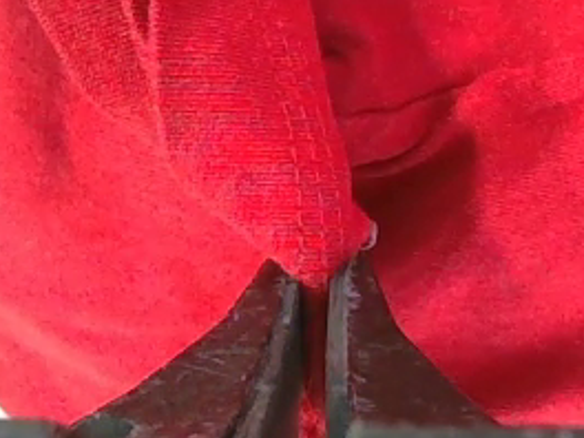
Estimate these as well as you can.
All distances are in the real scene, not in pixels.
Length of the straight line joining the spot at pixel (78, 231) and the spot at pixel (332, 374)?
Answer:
Somewhere around 13 centimeters.
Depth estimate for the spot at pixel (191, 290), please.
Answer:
20 centimeters or so.
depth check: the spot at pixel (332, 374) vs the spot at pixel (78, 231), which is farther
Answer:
That's the spot at pixel (78, 231).
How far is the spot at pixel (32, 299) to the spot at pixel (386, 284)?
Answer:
approx 9 centimeters
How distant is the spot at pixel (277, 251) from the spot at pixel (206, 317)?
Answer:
~8 centimeters
